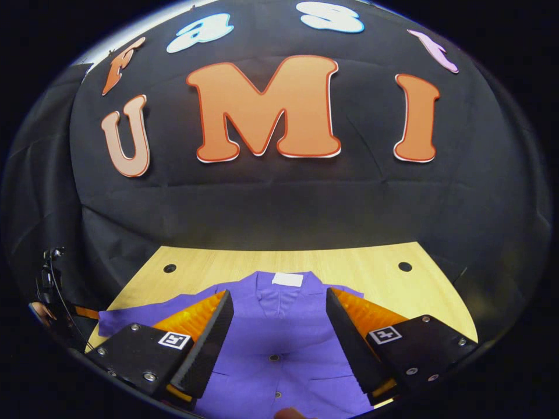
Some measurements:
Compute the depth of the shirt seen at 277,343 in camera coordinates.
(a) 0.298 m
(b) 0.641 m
(a)
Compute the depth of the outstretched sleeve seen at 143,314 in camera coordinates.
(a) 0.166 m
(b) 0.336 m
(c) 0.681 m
(b)
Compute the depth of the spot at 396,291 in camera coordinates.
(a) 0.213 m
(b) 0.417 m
(b)
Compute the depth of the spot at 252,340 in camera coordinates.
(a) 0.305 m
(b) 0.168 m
(a)
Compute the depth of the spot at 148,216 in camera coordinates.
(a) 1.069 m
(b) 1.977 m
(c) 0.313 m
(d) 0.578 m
(d)
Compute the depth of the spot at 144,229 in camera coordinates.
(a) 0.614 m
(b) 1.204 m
(a)
